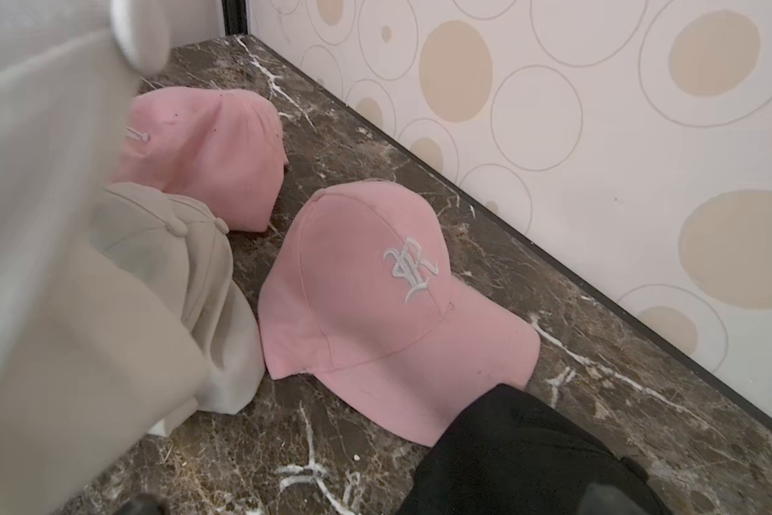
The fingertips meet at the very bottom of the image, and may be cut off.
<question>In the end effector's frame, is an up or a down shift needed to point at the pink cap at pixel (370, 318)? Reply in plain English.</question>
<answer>In the gripper's frame, pointing straight at the pink cap at pixel (370, 318) requires the gripper to move down.</answer>
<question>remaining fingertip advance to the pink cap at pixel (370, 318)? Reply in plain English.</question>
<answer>Ignoring sideways offset, the pink cap at pixel (370, 318) is ahead of the fingertips along the tool axis by 208 millimeters.</answer>
